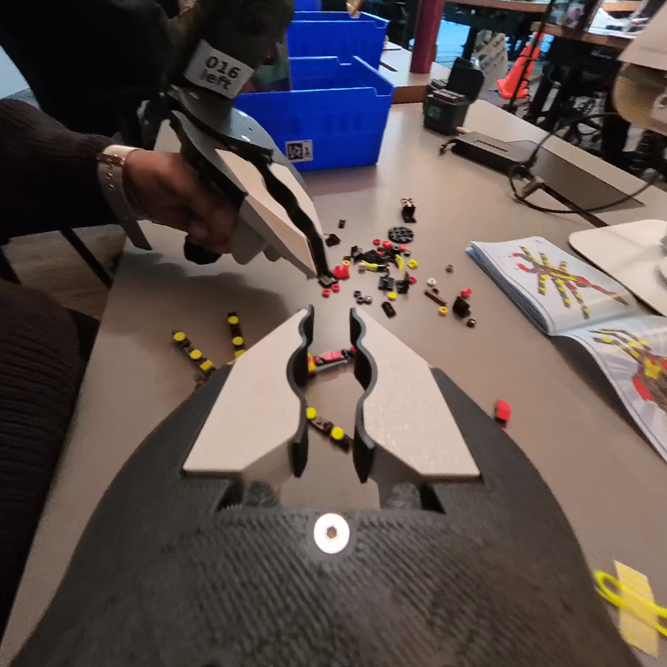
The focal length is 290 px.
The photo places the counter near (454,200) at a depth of 16.3 in.
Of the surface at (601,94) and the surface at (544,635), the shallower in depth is the surface at (544,635).
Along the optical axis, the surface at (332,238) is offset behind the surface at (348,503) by 6.5 in.
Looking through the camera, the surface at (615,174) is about 18.5 in away.
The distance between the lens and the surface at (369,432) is 2.8 in.
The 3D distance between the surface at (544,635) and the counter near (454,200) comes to 18.3 in.
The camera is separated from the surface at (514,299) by 11.3 in.
